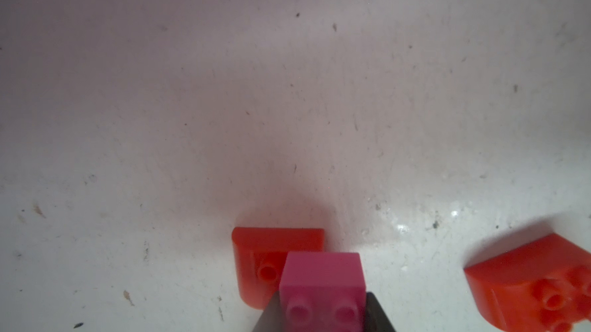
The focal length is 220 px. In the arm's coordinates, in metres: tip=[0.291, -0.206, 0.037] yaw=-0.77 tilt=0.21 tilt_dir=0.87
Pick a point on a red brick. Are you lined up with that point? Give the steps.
Red brick: at (254, 259)
Where the gripper would land: (319, 304)
Gap right in the picture ~ -0.030 m
Gap up in the picture ~ 0.012 m
Picture right, in the arm's axes = (cos(yaw), sin(yaw)) = (cos(-0.77), sin(-0.77)) = (0.718, -0.696)
Picture up, in the arm's axes = (-sin(yaw), cos(yaw)) = (0.696, 0.718)
Move = gap right * picture right + gap up * picture up = -0.030 * (0.718, -0.696) + 0.012 * (0.696, 0.718) = (-0.013, 0.029) m
Target = tip + move = (0.291, -0.206) + (-0.013, 0.029) = (0.278, -0.177) m
Distance to move = sqrt((-0.013)**2 + 0.029**2) = 0.032 m
Lined up (within 0.02 m)? 0.032 >= 0.02, so no
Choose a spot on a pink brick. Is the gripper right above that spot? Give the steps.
Pink brick: at (323, 275)
Where the gripper would land: (319, 304)
Gap right in the picture ~ 0.002 m
Gap up in the picture ~ 0.018 m
Picture right, in the arm's axes = (cos(yaw), sin(yaw)) = (cos(-0.77), sin(-0.77)) = (0.718, -0.696)
Picture up, in the arm's axes = (-sin(yaw), cos(yaw)) = (0.696, 0.718)
Move = gap right * picture right + gap up * picture up = 0.002 * (0.718, -0.696) + 0.018 * (0.696, 0.718) = (0.014, 0.012) m
Target = tip + move = (0.291, -0.206) + (0.014, 0.012) = (0.305, -0.194) m
Distance to move = sqrt(0.014**2 + 0.012**2) = 0.018 m
Lined up (within 0.02 m)? 0.018 < 0.02, so yes
